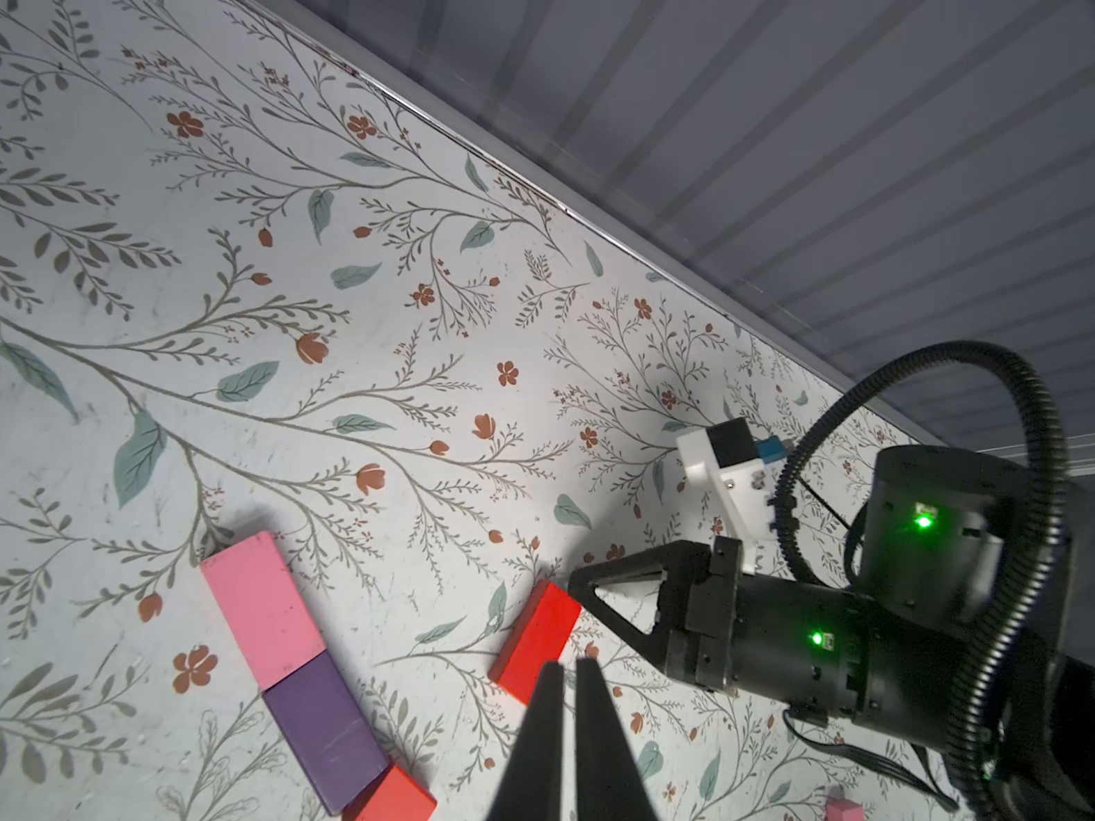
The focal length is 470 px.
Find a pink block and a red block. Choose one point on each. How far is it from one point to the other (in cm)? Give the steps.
Pink block: at (277, 636), depth: about 20.9 cm
Red block: at (546, 621), depth: about 27.3 cm
Offset across the image: about 11.9 cm
Depth offset = 27.3 - 20.9 = 6.4 cm
Straight-line distance = sqrt(offset across the image^2 + depth offset^2) = sqrt(11.9^2 + 6.4^2) = 13.5 cm
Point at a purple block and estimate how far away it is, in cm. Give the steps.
Pixel: (314, 708)
Edges: (293, 671), (362, 792)
Apparent size = sqrt((362 - 293)^2 + (792 - 671)^2) = 139 px
Physical size: about 6.0 cm
Depth = focal length * physical size / apparent size = 470 * 6.0 / 139 = 20.3 cm
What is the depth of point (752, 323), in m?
0.49
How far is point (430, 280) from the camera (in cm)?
30.3
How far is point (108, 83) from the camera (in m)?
0.23
